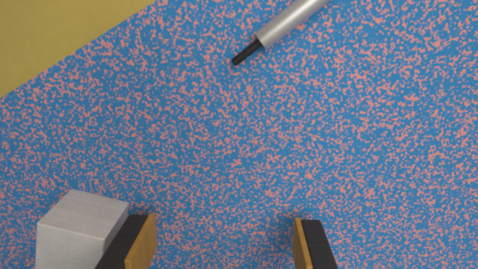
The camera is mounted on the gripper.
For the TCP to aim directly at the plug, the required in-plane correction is 0.9 inches to the right and 3.6 inches up.
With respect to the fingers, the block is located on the left.
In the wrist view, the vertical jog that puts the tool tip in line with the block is 0.4 inches up.
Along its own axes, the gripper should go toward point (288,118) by 1.1 inches to the right and 2.1 inches up.
